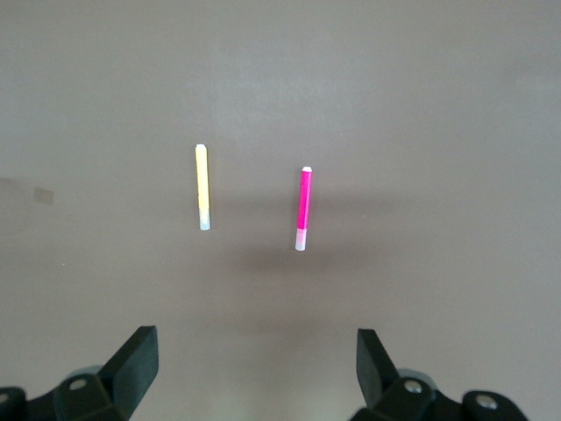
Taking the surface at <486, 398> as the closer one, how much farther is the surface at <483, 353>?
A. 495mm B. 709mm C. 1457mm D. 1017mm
A. 495mm
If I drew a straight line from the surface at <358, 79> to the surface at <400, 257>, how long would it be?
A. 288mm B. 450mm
A. 288mm
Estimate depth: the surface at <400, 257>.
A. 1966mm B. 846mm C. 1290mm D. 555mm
D. 555mm
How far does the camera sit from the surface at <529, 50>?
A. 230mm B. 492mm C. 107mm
B. 492mm
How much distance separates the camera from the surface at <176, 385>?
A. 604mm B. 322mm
A. 604mm
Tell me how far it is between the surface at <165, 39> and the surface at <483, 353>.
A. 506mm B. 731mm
B. 731mm
